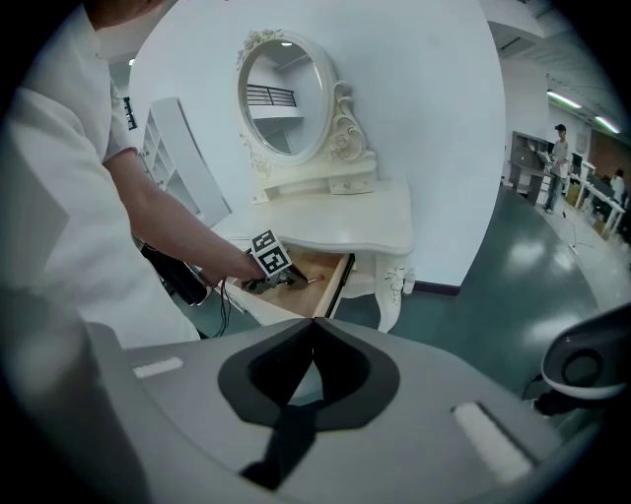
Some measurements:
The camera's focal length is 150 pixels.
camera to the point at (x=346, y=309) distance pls 40.4 inches
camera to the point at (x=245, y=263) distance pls 12.4 inches
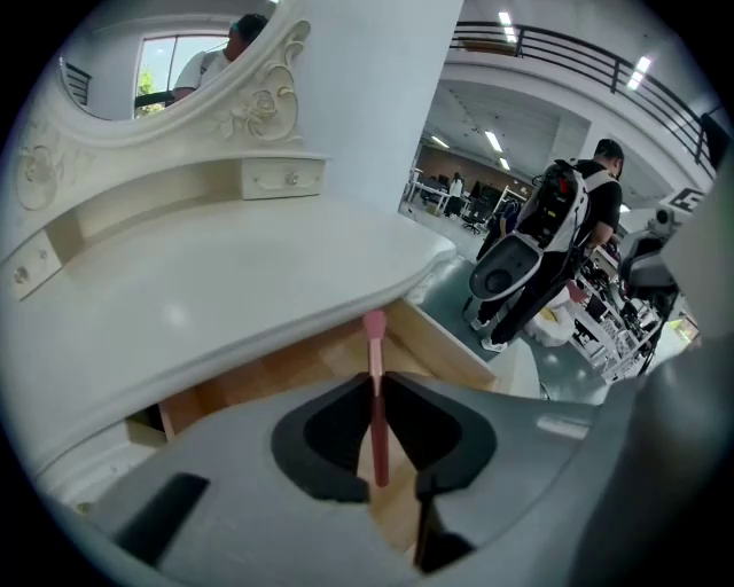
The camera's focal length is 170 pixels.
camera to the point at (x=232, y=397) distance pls 6.4 inches
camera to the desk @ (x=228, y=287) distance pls 4.8 inches
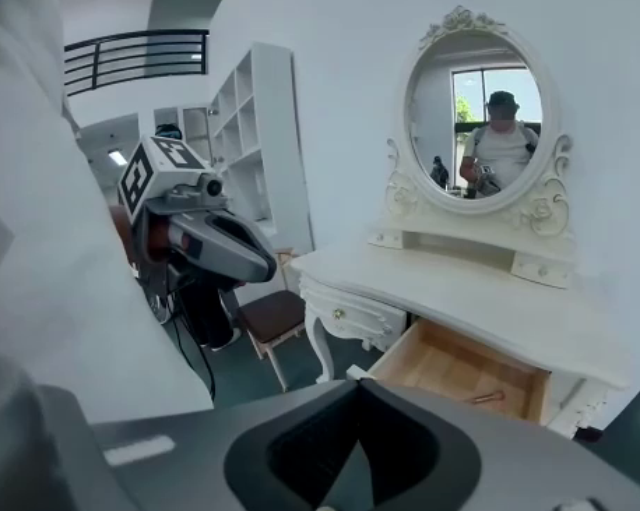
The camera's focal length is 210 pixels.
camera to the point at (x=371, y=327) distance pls 21.3 inches
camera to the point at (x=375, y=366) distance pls 14.2 inches
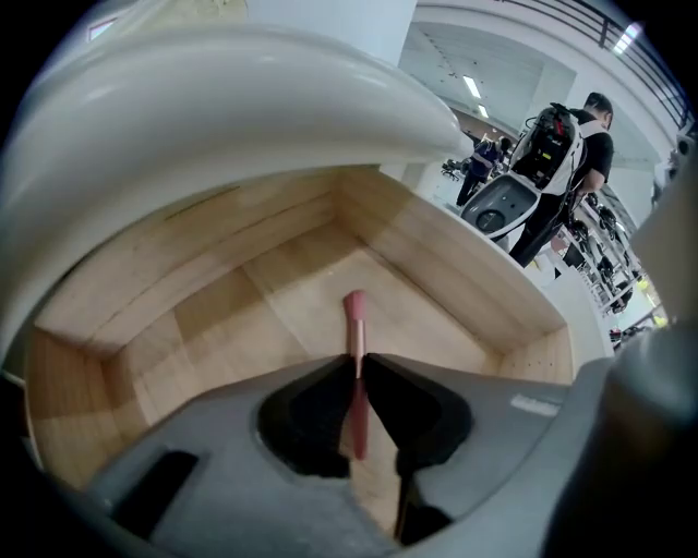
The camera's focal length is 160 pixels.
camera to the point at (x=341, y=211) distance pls 7.4 inches
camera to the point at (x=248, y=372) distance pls 3.7 inches
